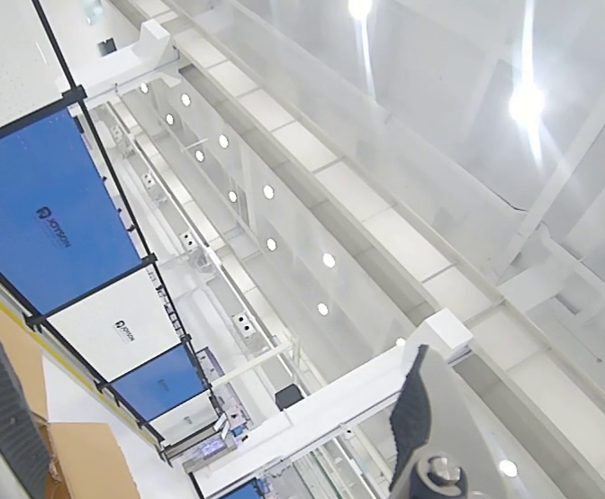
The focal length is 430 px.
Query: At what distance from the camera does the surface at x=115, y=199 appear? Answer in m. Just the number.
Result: 2.991
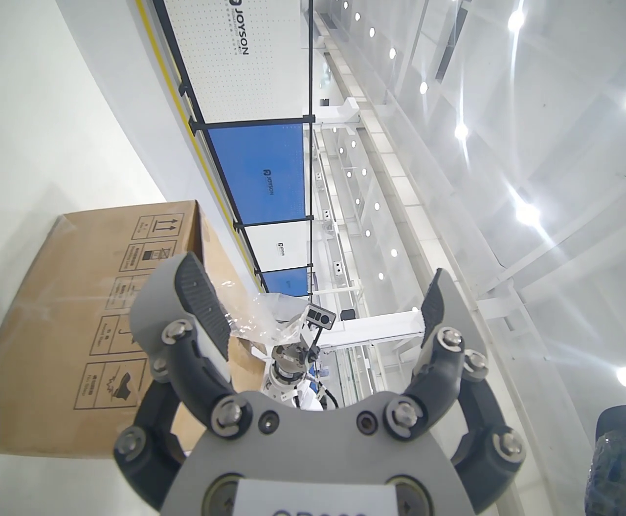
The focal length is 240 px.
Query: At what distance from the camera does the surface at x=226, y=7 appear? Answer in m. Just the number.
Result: 1.522
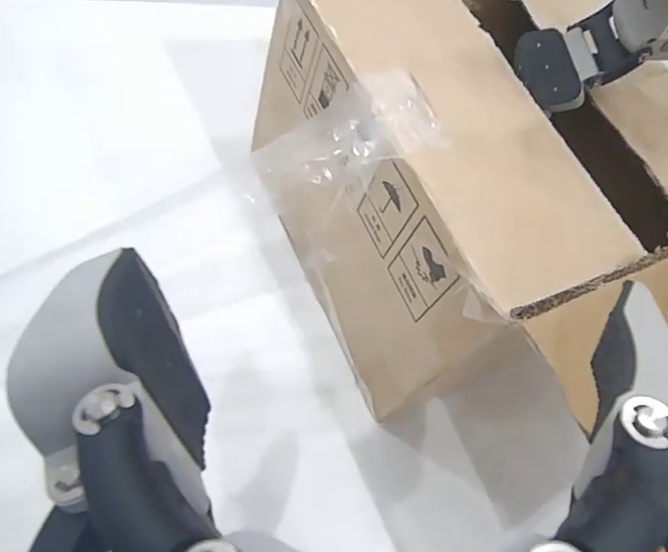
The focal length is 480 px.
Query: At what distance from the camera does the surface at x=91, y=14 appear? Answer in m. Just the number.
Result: 0.431
